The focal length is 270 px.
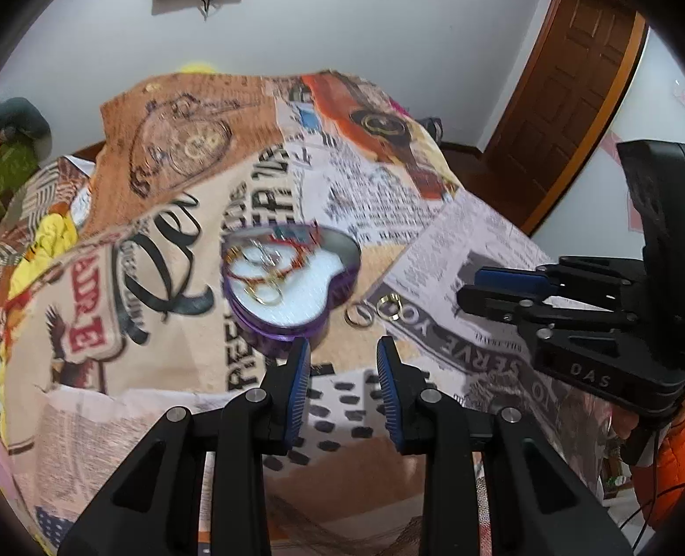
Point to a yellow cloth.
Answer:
[50, 240]

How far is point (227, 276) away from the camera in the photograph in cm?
16.4

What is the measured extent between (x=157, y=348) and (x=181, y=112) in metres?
0.47

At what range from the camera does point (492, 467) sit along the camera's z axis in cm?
5.4

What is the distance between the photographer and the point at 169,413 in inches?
2.51

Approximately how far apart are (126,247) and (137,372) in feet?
0.38

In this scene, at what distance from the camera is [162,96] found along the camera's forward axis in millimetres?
351

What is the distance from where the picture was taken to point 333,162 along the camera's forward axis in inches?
14.46

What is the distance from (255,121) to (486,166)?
6.760 ft

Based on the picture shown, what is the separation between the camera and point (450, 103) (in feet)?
4.81

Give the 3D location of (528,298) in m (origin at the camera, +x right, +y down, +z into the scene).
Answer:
(0.100, 0.011, 0.119)

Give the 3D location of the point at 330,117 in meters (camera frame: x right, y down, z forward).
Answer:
(-0.029, -0.370, 0.543)

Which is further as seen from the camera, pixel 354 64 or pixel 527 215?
pixel 527 215

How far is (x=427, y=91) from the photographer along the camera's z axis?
1354mm

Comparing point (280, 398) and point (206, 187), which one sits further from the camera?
point (206, 187)

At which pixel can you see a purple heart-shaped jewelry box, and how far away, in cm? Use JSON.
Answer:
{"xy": [296, 321], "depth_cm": 14.2}

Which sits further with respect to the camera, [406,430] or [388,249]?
[388,249]

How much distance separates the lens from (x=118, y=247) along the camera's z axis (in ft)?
0.59

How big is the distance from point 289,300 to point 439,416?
11.3cm

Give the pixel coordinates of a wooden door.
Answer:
(558,96)
